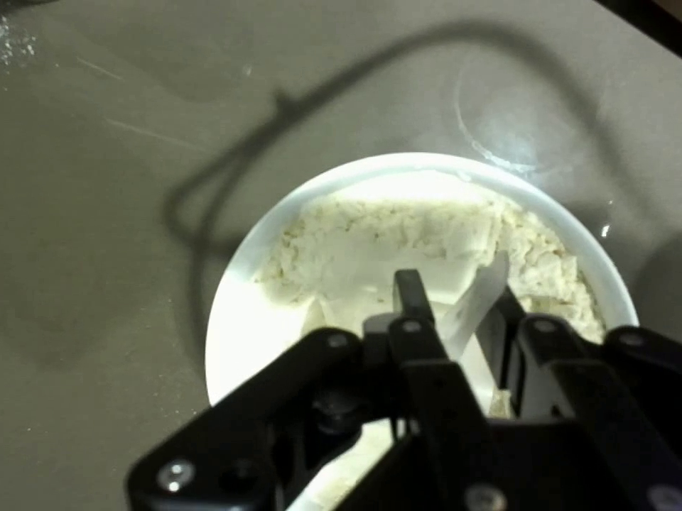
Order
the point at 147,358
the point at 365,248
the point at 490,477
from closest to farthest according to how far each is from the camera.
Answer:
the point at 490,477 < the point at 365,248 < the point at 147,358

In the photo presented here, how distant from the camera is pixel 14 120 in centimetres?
30.5

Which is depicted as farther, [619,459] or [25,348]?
[25,348]

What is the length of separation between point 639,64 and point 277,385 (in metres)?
0.233

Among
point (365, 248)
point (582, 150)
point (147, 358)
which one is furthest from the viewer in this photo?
point (147, 358)

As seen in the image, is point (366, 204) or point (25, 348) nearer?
point (366, 204)

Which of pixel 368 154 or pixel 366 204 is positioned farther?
pixel 368 154

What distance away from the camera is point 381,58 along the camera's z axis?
0.262 metres

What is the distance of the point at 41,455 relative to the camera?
1.023 ft

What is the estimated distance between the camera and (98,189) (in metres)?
0.297

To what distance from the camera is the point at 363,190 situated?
0.209 m

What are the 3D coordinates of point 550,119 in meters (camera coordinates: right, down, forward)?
(0.101, -0.065, 0.247)

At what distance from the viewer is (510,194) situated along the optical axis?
0.674 ft

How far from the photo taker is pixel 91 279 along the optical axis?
0.301m

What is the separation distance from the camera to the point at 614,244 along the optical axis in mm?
243

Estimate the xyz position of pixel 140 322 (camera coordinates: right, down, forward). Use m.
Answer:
(-0.112, 0.038, 0.296)

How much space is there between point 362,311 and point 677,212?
0.157m

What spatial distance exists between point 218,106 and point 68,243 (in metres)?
0.118

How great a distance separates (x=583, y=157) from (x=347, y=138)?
11.5 cm

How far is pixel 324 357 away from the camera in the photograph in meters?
0.113

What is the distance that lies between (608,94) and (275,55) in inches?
6.50

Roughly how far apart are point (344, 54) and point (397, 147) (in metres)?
0.055

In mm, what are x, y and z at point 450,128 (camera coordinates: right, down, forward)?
(54, -63, 256)
